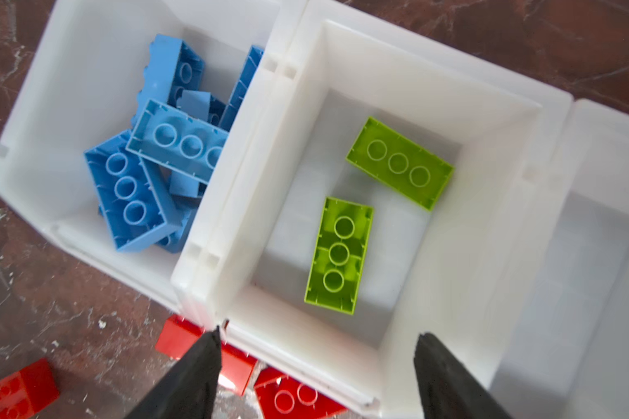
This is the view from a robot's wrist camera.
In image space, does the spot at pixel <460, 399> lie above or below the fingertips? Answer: Below.
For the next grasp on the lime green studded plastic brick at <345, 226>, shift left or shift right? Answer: Right.
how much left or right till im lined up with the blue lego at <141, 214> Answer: 10.5 cm left.
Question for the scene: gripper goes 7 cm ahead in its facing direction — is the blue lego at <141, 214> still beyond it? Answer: Yes.
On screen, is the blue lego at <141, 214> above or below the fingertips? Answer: Above.
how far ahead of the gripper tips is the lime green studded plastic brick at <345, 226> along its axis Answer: Around 8.9 cm.
